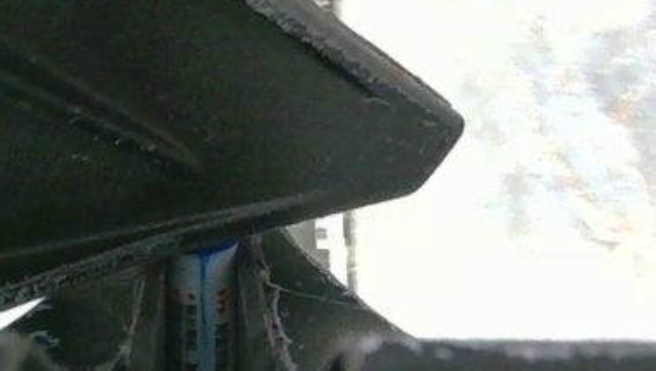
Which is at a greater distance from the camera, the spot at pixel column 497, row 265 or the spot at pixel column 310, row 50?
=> spot at pixel column 497, row 265
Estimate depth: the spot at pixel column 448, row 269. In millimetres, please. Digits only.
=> 291
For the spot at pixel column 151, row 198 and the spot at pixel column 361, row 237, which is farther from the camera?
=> spot at pixel column 361, row 237
